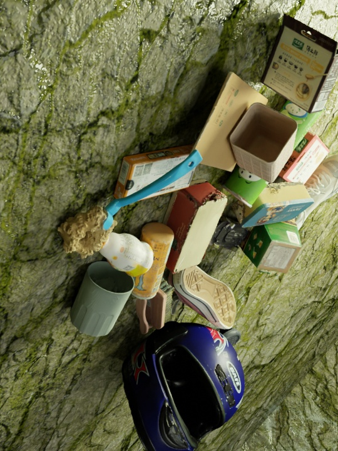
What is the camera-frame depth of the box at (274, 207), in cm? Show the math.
Edge pixels: (234, 211), (311, 197)
True span across the line of sight ~ 16.5 cm
Span in the image = sqrt((311 - 234)**2 + (211 - 197)**2) = 78 px
Focal length ~ 570 px
Distance from the camera = focal length * true span / span in the image = 570 * 16.5 / 78 = 120.6 cm
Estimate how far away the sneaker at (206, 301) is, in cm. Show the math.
Edge pixels: (169, 275), (233, 325)
True span across the line of sight ~ 17.7 cm
Span in the image = sqrt((233 - 169)**2 + (325 - 275)**2) = 81 px
Distance from the camera = focal length * true span / span in the image = 570 * 17.7 / 81 = 124.6 cm
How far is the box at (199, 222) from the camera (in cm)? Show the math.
Edge pixels: (208, 182), (169, 271)
True span across the line of sight ~ 17.9 cm
Span in the image = sqrt((208 - 169)**2 + (271 - 182)**2) = 97 px
Distance from the camera = focal length * true span / span in the image = 570 * 17.9 / 97 = 105.2 cm
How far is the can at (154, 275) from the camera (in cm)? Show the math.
Edge pixels: (159, 222), (147, 299)
True span across the line of sight ~ 14.2 cm
Span in the image = sqrt((159 - 147)**2 + (299 - 222)**2) = 78 px
Distance from the camera = focal length * true span / span in the image = 570 * 14.2 / 78 = 103.8 cm
